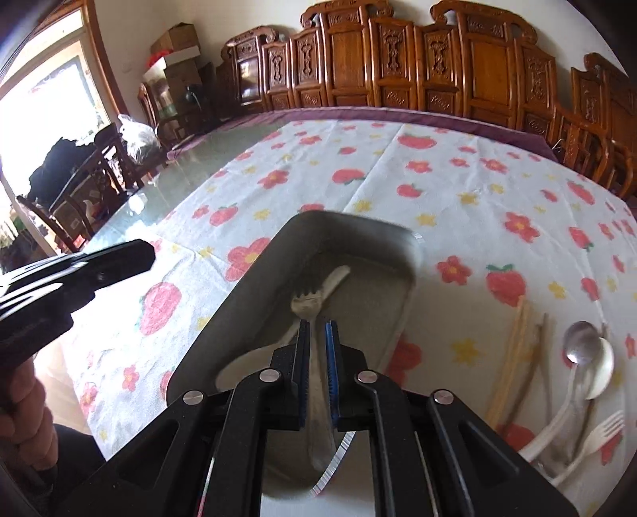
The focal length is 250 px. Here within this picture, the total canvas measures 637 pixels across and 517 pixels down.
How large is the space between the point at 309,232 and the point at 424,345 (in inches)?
5.70

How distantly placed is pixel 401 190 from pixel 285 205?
0.162m

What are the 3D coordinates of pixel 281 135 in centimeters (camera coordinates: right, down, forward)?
(-9.2, -34.1, 55.9)

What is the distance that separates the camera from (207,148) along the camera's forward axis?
0.658 meters

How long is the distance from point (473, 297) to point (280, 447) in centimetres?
20.6

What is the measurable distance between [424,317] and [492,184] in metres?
0.266

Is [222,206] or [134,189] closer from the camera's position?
[222,206]

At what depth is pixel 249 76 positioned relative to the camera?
121.3 centimetres

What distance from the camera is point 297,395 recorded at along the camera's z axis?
0.242ft

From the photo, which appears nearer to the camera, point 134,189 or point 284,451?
point 284,451

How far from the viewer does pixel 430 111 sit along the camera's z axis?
887 mm

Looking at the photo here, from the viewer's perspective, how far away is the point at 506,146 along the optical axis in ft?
1.226

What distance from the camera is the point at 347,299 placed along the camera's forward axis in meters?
0.216

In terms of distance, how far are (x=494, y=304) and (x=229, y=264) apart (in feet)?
0.942

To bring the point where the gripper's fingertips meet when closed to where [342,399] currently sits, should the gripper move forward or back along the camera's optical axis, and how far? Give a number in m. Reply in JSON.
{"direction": "back", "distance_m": 0.057}

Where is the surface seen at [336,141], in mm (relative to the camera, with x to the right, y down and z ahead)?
(40, -264, 460)

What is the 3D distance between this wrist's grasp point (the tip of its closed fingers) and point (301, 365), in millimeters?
43

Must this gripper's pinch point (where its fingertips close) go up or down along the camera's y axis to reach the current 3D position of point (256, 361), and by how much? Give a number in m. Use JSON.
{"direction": "down", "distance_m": 0.037}

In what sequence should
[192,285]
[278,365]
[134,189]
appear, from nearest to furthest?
[278,365]
[192,285]
[134,189]

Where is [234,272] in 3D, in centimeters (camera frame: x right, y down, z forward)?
(-9.4, 0.5, 26.8)

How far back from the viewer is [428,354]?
0.170 meters

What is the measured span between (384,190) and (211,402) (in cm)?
31.7

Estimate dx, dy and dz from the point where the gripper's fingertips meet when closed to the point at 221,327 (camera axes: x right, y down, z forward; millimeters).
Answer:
(-74, 8, 43)

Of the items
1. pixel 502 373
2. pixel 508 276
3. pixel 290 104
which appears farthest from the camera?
pixel 290 104

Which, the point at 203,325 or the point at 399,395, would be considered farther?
the point at 203,325

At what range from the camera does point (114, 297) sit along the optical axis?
0.951ft

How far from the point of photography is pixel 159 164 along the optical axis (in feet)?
4.401
